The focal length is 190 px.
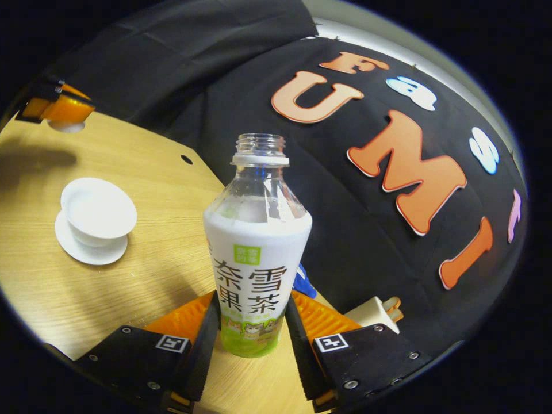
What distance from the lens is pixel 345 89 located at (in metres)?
0.477

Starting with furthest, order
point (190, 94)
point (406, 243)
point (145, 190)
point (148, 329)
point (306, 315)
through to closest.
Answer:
point (190, 94), point (406, 243), point (145, 190), point (306, 315), point (148, 329)

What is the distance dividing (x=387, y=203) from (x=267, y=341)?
1.526 ft

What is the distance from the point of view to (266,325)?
9.9 cm

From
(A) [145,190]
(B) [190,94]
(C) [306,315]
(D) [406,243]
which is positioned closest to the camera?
(C) [306,315]

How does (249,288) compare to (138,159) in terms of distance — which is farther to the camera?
(138,159)

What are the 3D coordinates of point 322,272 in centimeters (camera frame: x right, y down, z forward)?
(14.3, 21.6, 49.6)

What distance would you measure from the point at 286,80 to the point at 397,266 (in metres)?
0.772

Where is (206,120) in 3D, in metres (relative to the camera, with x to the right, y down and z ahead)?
(-0.260, -0.392, 0.612)

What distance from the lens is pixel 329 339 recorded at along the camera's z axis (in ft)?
0.201

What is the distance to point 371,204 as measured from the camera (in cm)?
45.0

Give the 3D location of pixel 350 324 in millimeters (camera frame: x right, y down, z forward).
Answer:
(45, 73, 78)

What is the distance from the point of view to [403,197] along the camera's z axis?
41.2 cm

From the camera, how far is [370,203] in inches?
17.76

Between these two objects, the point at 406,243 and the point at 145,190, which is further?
the point at 406,243

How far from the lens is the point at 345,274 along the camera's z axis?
1.541 feet

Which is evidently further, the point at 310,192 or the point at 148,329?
the point at 310,192

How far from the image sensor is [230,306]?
0.303ft

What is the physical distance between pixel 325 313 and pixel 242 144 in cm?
12.0

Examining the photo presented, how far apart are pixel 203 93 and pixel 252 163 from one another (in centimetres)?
80.5

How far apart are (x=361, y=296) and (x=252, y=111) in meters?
0.765

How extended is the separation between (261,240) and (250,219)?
11 mm

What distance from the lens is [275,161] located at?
82mm
